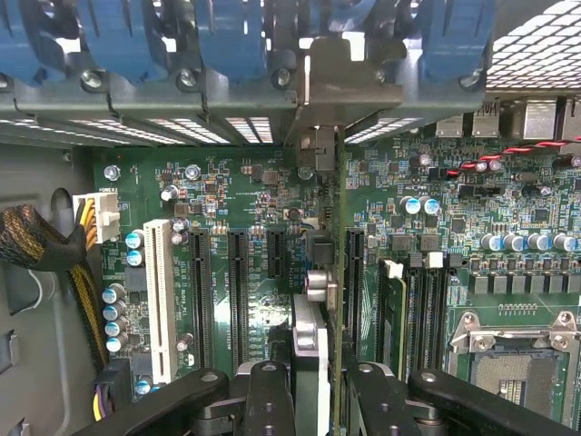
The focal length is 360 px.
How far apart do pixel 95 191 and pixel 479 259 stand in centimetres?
21.2

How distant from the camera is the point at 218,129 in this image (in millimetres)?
117

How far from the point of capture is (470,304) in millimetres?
200

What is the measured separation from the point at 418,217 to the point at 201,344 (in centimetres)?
13.8

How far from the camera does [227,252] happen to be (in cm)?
19.3

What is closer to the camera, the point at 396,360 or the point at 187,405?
the point at 187,405

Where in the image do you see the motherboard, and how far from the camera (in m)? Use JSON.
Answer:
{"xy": [246, 194], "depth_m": 0.190}

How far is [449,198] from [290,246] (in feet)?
0.295

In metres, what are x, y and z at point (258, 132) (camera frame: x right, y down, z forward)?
(-0.011, -0.032, 0.128)

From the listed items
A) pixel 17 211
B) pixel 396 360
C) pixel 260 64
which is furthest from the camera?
pixel 396 360

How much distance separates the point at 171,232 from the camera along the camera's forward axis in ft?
0.612

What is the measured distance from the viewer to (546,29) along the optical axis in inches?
3.49

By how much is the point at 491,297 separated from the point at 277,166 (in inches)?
5.53

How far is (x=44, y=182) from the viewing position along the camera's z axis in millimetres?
159

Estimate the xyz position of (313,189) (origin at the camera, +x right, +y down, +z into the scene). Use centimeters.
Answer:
(1.3, -1.8, 19.0)

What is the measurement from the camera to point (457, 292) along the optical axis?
199 mm

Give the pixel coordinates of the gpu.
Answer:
[313, 328]

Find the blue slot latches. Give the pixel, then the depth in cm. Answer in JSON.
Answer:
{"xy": [228, 41], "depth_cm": 6.4}

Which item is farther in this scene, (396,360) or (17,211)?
(396,360)

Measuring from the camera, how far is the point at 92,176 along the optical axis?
0.639 ft
